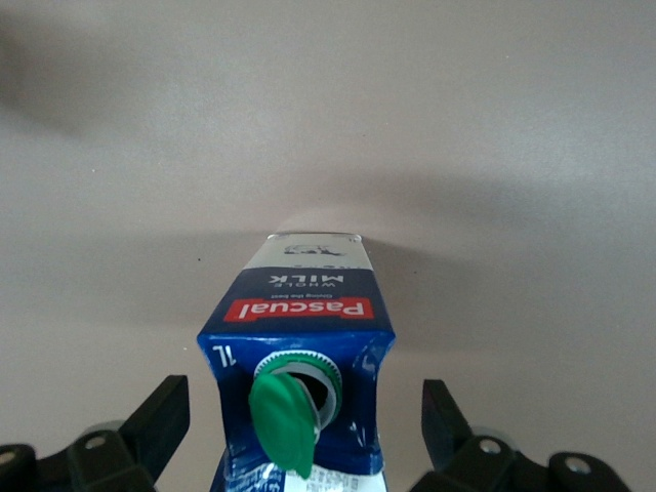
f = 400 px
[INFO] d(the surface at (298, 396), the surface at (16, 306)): 331 millimetres
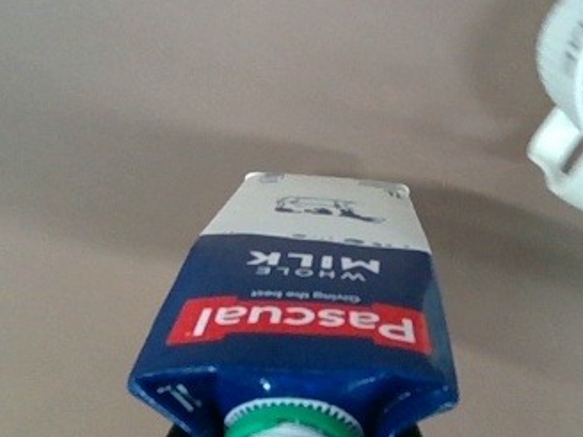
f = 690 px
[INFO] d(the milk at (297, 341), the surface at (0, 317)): 360 millimetres
